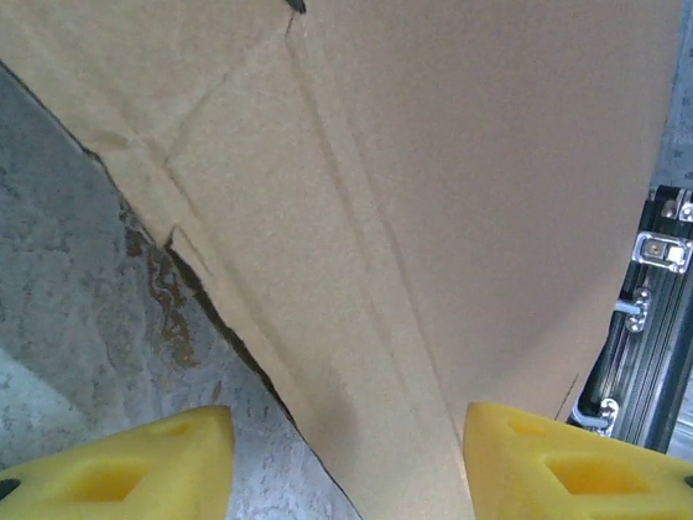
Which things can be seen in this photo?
A large piece of brown cardboard, a black case with silver metal fittings, a grey floor and two yellow gripper fingers.

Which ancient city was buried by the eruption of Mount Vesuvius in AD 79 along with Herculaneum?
Pompeii

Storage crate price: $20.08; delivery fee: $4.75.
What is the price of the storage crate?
The storage crate costs $20.08.

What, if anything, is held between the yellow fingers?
Nothing is held between the yellow fingers.

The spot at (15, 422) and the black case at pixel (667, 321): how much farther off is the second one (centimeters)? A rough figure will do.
30 cm

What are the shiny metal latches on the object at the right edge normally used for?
Keeping a case closed

